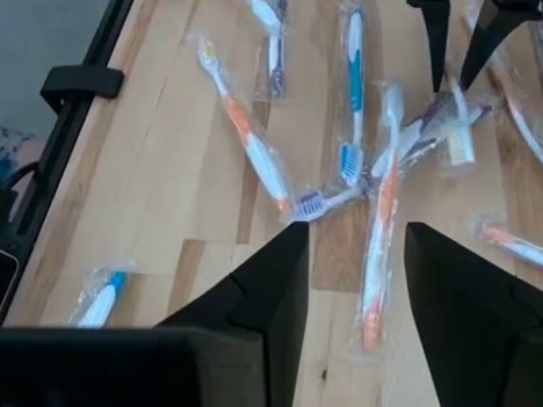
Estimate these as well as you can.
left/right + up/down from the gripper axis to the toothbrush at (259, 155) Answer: left: 0.049 meters; down: 0.044 meters
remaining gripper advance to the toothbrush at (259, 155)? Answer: 0.187 meters
